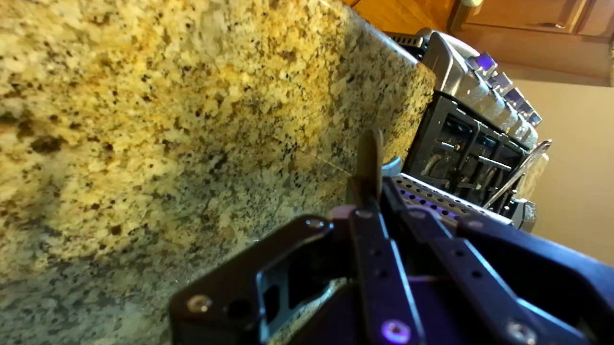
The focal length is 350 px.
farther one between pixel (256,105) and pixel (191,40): Pixel (256,105)
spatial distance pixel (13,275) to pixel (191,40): 7.8 inches
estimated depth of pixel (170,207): 11.6 inches
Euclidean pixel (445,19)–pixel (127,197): 91.2 inches
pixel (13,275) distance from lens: 9.1 inches
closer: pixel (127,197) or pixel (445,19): Pixel (127,197)
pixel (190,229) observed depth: 12.5 inches
